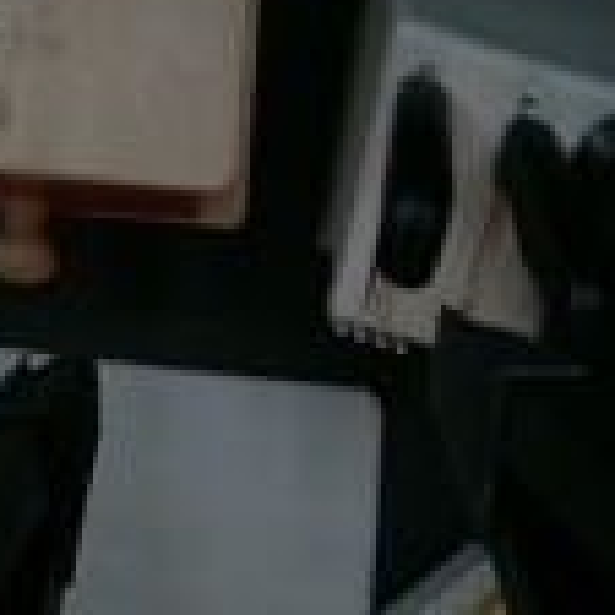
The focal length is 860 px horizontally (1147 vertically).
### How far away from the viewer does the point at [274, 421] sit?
about 344 mm

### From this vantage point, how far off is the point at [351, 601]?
about 345 mm

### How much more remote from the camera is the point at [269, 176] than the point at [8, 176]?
about 110 mm

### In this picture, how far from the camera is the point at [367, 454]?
about 345 mm

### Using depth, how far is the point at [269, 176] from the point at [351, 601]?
about 131 mm

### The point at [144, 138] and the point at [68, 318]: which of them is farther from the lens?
the point at [68, 318]

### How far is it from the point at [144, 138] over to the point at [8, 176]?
about 41 mm

